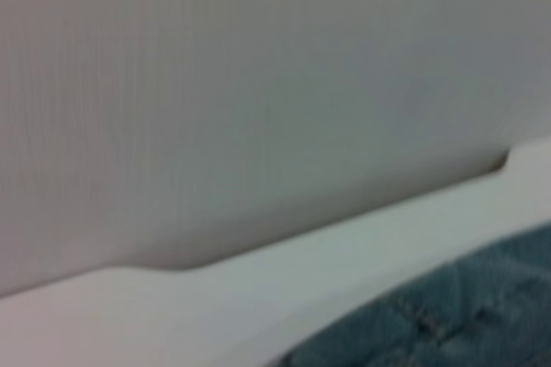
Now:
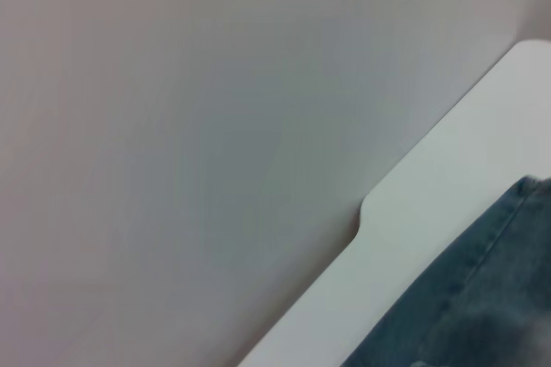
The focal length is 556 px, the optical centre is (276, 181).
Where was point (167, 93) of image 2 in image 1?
out of view
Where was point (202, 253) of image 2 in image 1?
[393, 96]
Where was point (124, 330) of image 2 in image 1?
[299, 125]
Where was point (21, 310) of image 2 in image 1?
[252, 28]
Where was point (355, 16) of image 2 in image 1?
out of view
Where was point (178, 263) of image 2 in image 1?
[372, 88]
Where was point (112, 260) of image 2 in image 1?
[337, 37]
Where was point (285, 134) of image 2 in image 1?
[522, 19]
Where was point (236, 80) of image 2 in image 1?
out of view
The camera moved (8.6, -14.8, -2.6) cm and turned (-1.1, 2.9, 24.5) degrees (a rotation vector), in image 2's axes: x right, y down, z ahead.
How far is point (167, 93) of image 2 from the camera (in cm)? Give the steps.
Same point in image 1: out of view, so can't triangulate
Depth ≈ 34.1 cm
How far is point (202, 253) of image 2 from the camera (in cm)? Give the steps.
Same point in image 1: (393, 96)
Lens distortion: small
Corrected for the turn = (393, 96) rotated by (1.1, -2.9, -24.5) degrees = (317, 51)
Shift in y = 51 − 253 = -202 px
Pixels from centre = 51 − 181 = -130 px
Depth = (focal length × move down − pixels from centre × move ahead) ÷ shift = (556 × (-14.8) − (-130) × (-2.6)) ÷ (-202) = (-8228.8 − 338) ÷ (-202) = -8566.8 ÷ (-202) = 42.4 cm
